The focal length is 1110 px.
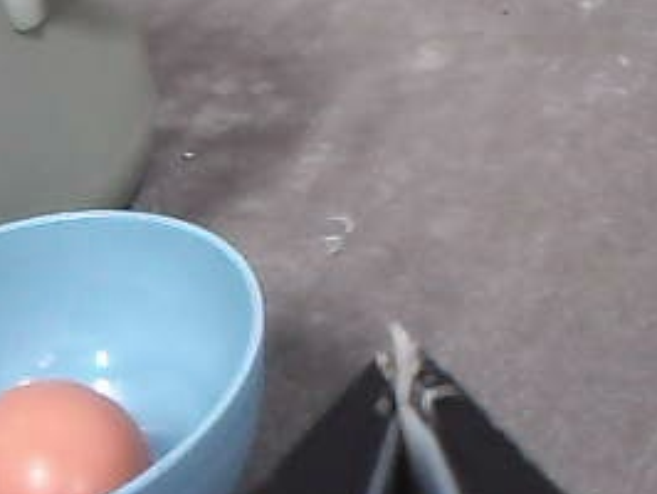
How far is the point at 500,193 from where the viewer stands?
38.9 centimetres

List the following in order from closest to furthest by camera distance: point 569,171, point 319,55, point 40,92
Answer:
point 40,92 → point 569,171 → point 319,55

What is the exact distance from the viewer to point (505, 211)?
0.380 meters

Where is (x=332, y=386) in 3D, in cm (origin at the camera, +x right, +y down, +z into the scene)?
(0.1, 4.0, 32.4)

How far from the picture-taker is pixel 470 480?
9.9 centimetres

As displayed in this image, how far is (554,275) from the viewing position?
347mm

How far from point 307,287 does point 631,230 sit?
0.352ft

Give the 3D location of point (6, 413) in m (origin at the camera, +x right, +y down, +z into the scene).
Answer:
(-0.078, 0.040, 0.281)

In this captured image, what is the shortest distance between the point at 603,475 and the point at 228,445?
97 mm

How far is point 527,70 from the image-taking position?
1.515 ft

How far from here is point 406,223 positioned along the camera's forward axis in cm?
38.5

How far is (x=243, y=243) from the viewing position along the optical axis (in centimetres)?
39.1

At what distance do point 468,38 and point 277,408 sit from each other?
237mm

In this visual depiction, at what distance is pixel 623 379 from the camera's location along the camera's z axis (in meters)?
0.305

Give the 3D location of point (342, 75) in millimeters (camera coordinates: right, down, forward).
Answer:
(6, -75, 485)

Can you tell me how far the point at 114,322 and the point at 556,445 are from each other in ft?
0.411

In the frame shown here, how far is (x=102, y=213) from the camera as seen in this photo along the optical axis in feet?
1.018

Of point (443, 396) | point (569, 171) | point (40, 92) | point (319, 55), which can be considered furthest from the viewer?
point (319, 55)

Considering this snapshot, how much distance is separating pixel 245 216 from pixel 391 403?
0.961ft

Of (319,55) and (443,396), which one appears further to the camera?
(319,55)

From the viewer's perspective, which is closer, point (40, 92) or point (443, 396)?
point (443, 396)

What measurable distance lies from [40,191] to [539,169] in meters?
0.173

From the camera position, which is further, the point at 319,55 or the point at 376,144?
the point at 319,55
